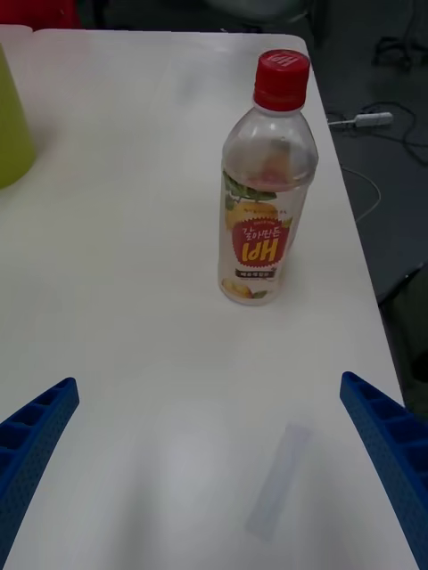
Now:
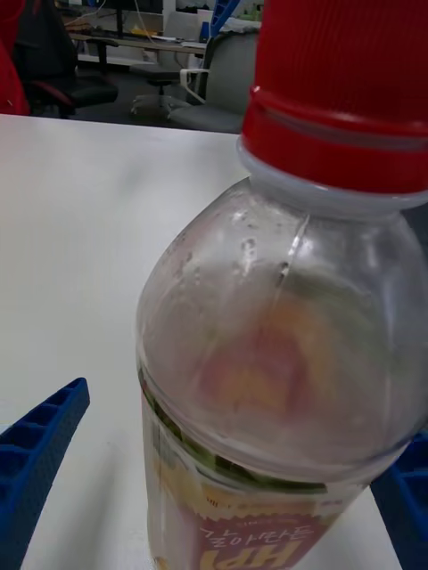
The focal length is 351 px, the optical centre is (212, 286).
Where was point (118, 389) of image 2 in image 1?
[195, 224]
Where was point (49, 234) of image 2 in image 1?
[136, 135]
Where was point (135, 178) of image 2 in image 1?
[190, 86]
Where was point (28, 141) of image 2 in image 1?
[99, 55]
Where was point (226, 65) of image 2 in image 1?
out of view
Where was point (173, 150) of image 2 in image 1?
[218, 57]
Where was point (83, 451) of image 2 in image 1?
[181, 250]
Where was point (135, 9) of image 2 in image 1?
out of view
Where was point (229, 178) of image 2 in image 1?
hidden
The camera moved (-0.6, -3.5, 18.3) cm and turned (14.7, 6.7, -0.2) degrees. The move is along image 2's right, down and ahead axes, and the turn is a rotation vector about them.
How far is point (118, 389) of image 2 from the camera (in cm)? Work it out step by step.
Same point in image 1: (195, 224)
Lens distortion: small
With the camera's turn undone = (195, 224) rotated by (-14.7, -6.7, 0.2) degrees = (154, 315)
Parallax in y = 315 − 389 = -74 px
Pixels from centre = 315 − 286 = 29 px
Depth = (focal length × move down − pixels from centre × move ahead) / parallax = (351 × (-3.5) − 29 × 18.3) / (-74) = (-1228.5 − 530.7) / (-74) = -1759.2 / (-74) = 23.8 cm
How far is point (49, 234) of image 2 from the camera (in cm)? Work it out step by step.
Same point in image 1: (136, 135)
Lens distortion: small
With the camera's turn undone = (136, 135) rotated by (-14.7, -6.7, 0.2) degrees = (99, 230)
Parallax in x = 99 − 49 = 50 px
Pixels from centre = 99 − 212 = -113 px
Depth = (focal length × move right − pixels from centre × move ahead) / parallax = (351 × (-0.6) − (-113) × 18.3) / 50 = (-210.6 − (-2067.9)) / 50 = 1857.3 / 50 = 37.1 cm
